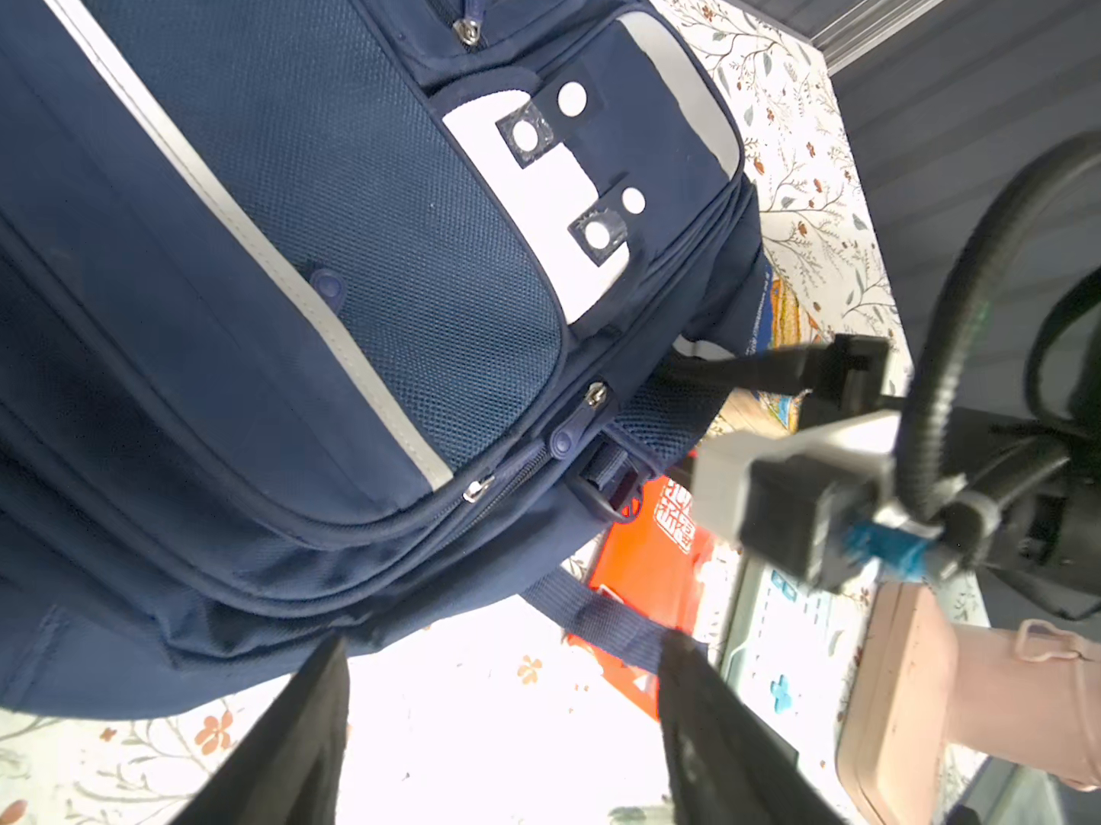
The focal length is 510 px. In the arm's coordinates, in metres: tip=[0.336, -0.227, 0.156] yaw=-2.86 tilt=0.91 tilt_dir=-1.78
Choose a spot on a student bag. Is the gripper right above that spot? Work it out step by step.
Student bag: pixel (260, 243)
Going straight down, the gripper lands at: (347, 608)
Offset right in the image ~ -0.041 m
Offset up in the image ~ 0.113 m
Image right, in the arm's axes = (cos(yaw), sin(yaw)) = (cos(-2.86), sin(-2.86)) = (-0.961, -0.278)
Image up, in the arm's axes = (-sin(yaw), cos(yaw)) = (0.278, -0.961)
Move = offset right * image right + offset up * image up = -0.041 * (-0.961, -0.278) + 0.113 * (0.278, -0.961) = (0.071, -0.097) m
Target = tip + move = (0.336, -0.227) + (0.071, -0.097) = (0.407, -0.324) m
Length of the move = sqrt(0.071**2 + (-0.097)**2) = 0.120 m
Lined up (within 0.02 m)? 0.120 >= 0.02, so no
